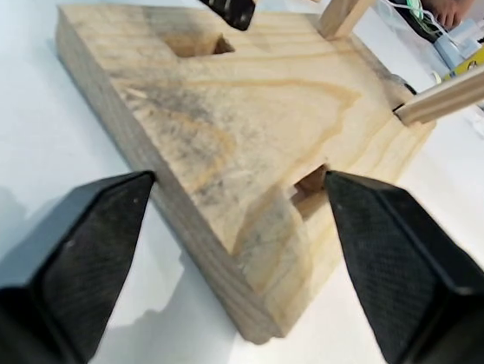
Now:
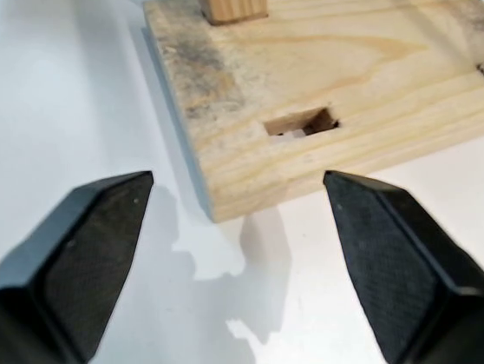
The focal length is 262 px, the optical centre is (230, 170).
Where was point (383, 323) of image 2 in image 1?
on the gripper
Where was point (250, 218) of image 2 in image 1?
hidden
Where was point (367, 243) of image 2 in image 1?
on the gripper
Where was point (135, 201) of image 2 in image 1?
on the gripper
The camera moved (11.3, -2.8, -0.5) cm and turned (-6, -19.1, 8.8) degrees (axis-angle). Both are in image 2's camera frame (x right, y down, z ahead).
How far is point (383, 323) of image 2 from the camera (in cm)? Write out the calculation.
In image 1: it moves with the camera, so can't triangulate
Depth ≈ 6.6 cm
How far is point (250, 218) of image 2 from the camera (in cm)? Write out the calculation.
In image 1: hidden, so can't triangulate
Depth ≈ 13.3 cm
